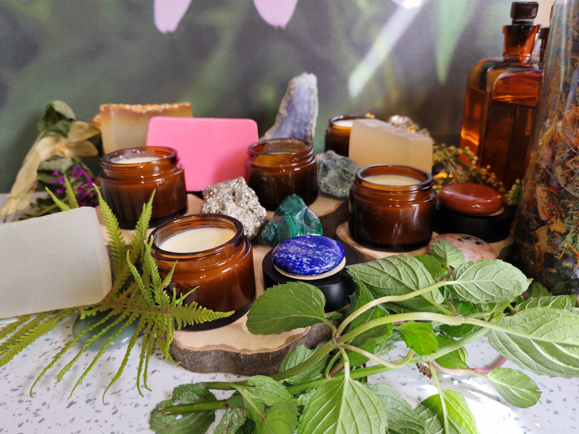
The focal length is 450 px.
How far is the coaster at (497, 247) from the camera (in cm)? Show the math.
Endpoints: (339, 238), (511, 252)
Real size ≈ 11.7 cm
Size in pixels = √((511 − 339)² + (252 − 238)²) = 173 px
Distance from the camera = focal length × real size ÷ size in pixels = 450 × 11.7 ÷ 173 = 30.4 cm
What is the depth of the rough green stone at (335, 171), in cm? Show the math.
Endpoints: (341, 155), (328, 193)
Real size ≈ 3.2 cm
Size in pixels = √((341 − 328)² + (193 − 155)²) = 40 px
Distance from the camera = focal length × real size ÷ size in pixels = 450 × 3.2 ÷ 40 = 36.0 cm
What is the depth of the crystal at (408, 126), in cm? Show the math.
Endpoints: (388, 119), (433, 139)
Real size ≈ 4.6 cm
Size in pixels = √((433 − 388)² + (139 − 119)²) = 49 px
Distance from the camera = focal length × real size ÷ size in pixels = 450 × 4.6 ÷ 49 = 42.2 cm
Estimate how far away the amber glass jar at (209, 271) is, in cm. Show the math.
Endpoints: (202, 213), (202, 330)
Real size ≈ 6.5 cm
Size in pixels = 330 − 213 = 117 px
Distance from the camera = focal length × real size ÷ size in pixels = 450 × 6.5 ÷ 117 = 25.0 cm
